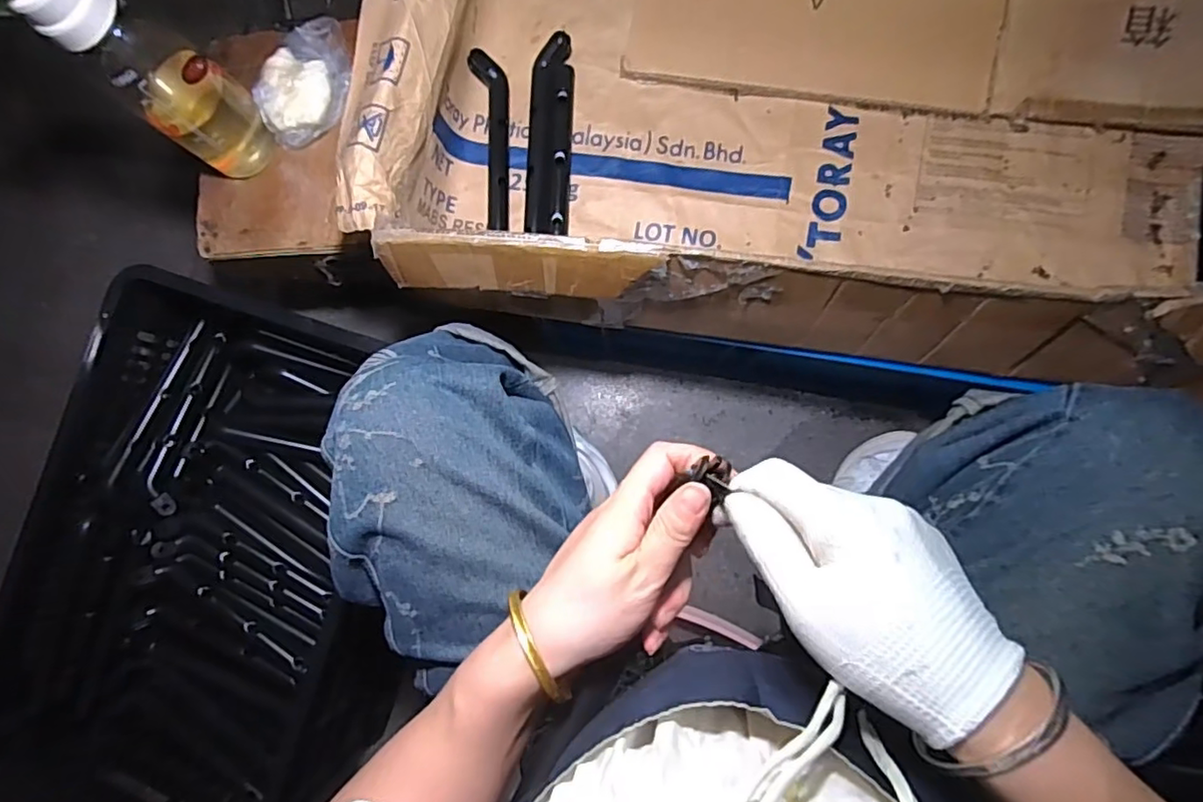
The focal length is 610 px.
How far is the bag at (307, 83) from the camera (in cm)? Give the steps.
Edges: (302, 24), (302, 149)
True span ~ 13.6 cm
Span in pixels = 149 - 24 = 125 px
Distance from the camera = focal length * true span / span in pixels = 610 * 13.6 / 125 = 66.4 cm
